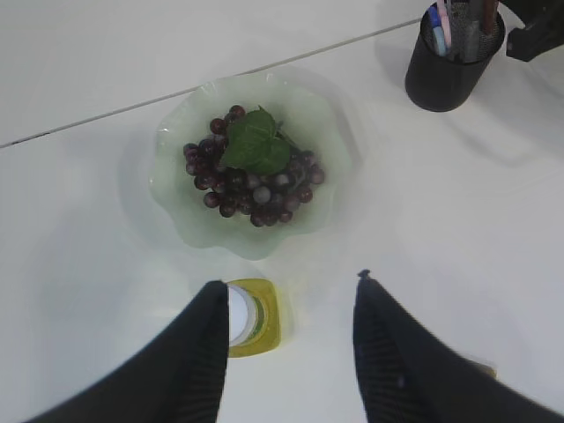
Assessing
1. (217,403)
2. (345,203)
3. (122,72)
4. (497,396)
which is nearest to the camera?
(497,396)

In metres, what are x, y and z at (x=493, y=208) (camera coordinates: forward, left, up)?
(0.491, -0.237, -0.012)

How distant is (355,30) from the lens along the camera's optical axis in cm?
58.2

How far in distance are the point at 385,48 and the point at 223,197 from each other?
292mm

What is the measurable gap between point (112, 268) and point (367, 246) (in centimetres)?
30.0

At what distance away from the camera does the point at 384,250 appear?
489mm

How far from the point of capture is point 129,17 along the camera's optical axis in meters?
0.629

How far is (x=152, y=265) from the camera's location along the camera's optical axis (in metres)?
0.513

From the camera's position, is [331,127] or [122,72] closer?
[331,127]

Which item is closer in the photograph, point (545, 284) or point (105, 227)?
point (545, 284)

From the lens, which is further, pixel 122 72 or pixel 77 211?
pixel 122 72

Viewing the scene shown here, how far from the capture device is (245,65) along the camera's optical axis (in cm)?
58.4

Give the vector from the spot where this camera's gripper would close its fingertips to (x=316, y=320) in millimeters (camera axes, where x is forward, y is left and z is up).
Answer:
(354, -36, -102)

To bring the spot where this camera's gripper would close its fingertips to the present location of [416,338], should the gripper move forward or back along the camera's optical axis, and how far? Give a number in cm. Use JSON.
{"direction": "back", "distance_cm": 3.4}

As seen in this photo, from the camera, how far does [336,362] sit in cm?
45.9

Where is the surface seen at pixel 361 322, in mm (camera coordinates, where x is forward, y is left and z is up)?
(109, -20, -31)

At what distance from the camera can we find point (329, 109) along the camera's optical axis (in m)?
0.534

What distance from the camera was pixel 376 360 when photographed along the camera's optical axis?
96 mm

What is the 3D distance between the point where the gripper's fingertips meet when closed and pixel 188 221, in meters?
0.370

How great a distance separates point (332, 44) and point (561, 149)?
304 millimetres

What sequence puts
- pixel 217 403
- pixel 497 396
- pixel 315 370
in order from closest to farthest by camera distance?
pixel 497 396 < pixel 217 403 < pixel 315 370

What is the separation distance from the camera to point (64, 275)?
52.0cm

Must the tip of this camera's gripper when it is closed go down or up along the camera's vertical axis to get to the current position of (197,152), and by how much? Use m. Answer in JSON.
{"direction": "up", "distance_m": 0.082}

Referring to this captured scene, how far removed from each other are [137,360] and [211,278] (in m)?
0.429

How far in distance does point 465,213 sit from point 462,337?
0.442ft

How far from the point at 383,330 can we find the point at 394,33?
557 mm

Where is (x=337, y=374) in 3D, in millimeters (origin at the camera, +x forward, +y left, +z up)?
(455, -57, -185)
